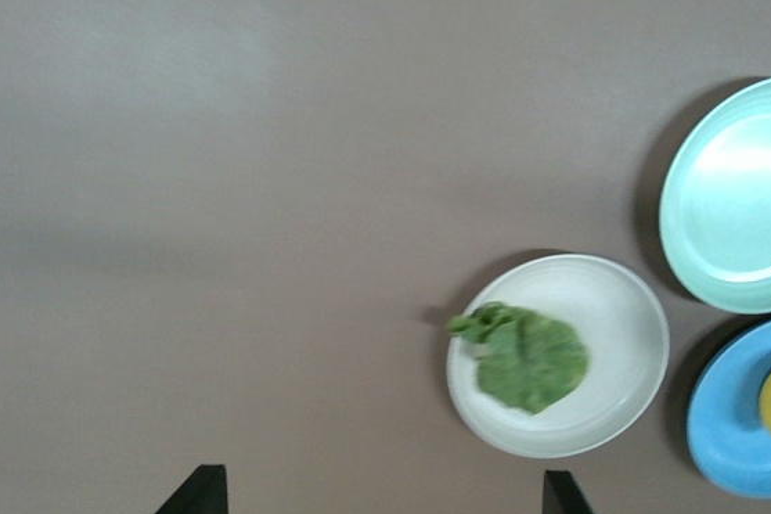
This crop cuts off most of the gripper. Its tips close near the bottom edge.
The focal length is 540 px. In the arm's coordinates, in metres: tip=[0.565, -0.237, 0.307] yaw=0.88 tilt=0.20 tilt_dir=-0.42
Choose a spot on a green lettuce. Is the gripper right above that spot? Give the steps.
Green lettuce: at (530, 355)
Going straight down, the gripper lands at: (387, 263)
Gap right in the picture ≈ 0.127 m
Gap up in the picture ≈ -0.087 m
Picture right, in the arm's axes = (cos(yaw), sin(yaw)) = (cos(0.88), sin(0.88)) = (0.637, 0.771)
Picture up, in the arm's axes = (-sin(yaw), cos(yaw)) = (-0.771, 0.637)
Move = gap right × picture right + gap up × picture up = 0.127 × (0.637, 0.771) + (-0.087) × (-0.771, 0.637) = (0.148, 0.042) m
New position = tip + move = (0.565, -0.237) + (0.148, 0.042) = (0.713, -0.195) m
Length of the move = √(0.148² + 0.042²) = 0.154 m
Lined up (within 0.02 m)? 0.154 ≥ 0.02, so no
